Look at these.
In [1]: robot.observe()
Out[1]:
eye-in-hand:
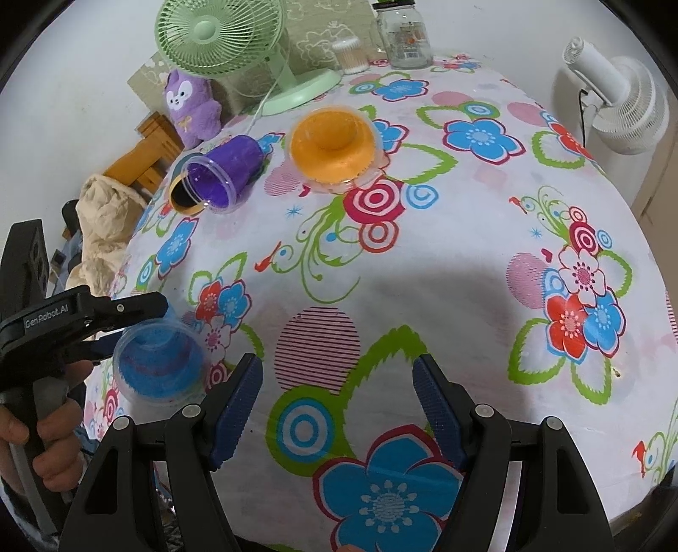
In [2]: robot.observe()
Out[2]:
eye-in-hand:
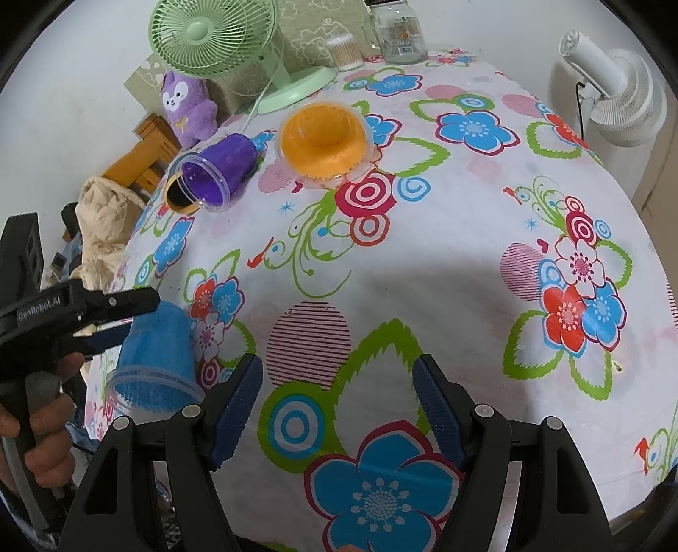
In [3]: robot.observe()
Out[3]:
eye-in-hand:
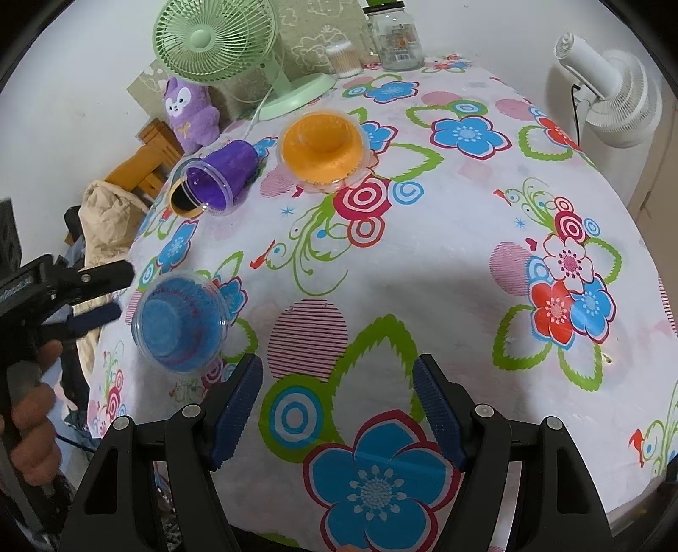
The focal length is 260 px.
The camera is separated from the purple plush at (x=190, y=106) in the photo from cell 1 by 394mm.
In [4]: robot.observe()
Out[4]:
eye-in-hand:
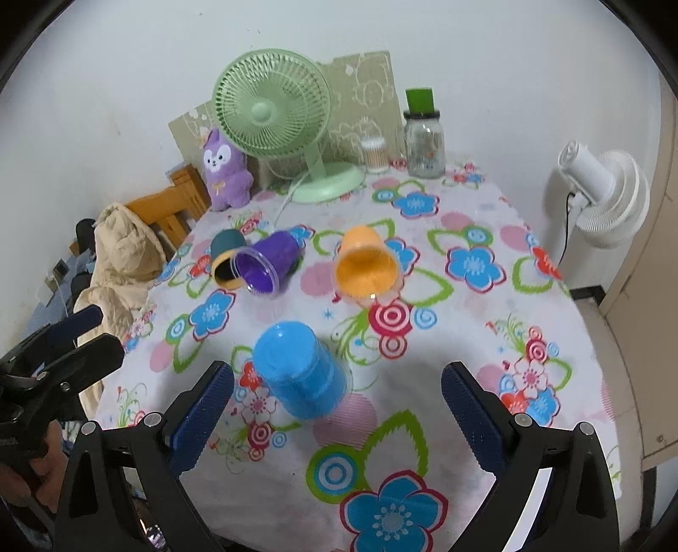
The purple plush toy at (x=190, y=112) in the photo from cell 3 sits 414mm from the camera.
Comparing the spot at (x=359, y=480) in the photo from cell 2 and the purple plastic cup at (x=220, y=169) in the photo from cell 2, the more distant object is the purple plastic cup at (x=220, y=169) in the photo from cell 2.
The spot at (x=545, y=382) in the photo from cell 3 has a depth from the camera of 99mm.
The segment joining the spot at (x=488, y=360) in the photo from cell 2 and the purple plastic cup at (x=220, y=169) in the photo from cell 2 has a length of 275mm.
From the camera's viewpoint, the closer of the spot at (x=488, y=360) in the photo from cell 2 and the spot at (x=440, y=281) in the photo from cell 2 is the spot at (x=488, y=360) in the photo from cell 2.
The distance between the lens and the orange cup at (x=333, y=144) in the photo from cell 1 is 236mm.
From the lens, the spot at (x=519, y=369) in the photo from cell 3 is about 109mm away.
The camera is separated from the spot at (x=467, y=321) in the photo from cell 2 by 127mm.
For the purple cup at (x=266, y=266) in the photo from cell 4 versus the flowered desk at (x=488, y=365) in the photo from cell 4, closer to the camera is the flowered desk.
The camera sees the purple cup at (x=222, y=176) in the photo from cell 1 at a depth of 222mm.
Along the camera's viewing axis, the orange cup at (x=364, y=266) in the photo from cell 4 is 340mm out.
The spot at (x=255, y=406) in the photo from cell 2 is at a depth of 151mm.
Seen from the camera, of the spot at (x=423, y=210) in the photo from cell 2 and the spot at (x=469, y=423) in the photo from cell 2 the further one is the spot at (x=423, y=210) in the photo from cell 2.
